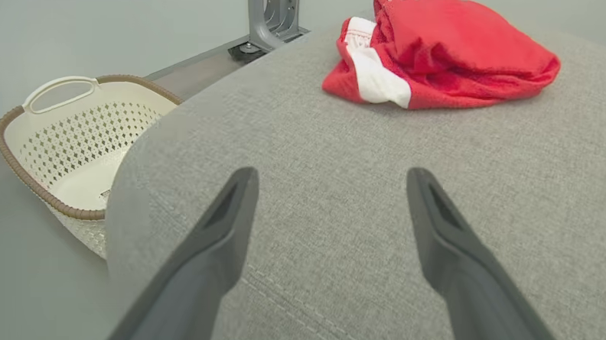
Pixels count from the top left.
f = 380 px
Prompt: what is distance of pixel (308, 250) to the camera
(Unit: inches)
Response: Depth: 8.1 in.

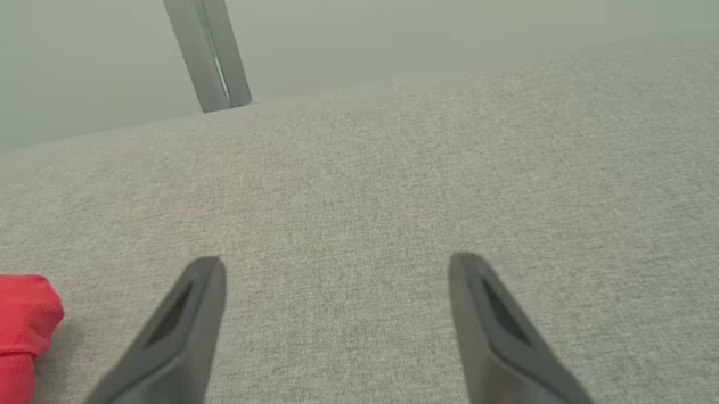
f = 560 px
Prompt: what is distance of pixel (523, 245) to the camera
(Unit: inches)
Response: Depth: 10.1 in.

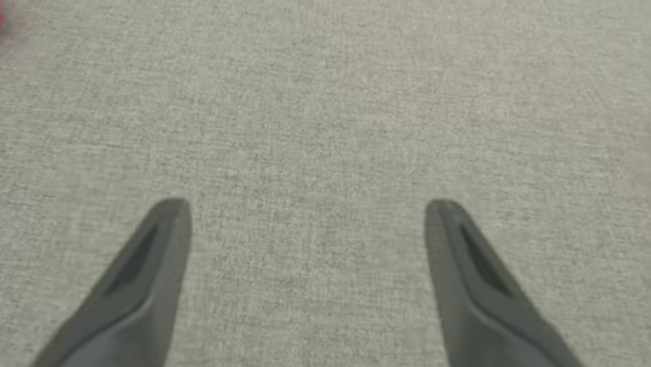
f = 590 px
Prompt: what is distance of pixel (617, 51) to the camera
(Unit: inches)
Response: Depth: 11.4 in.

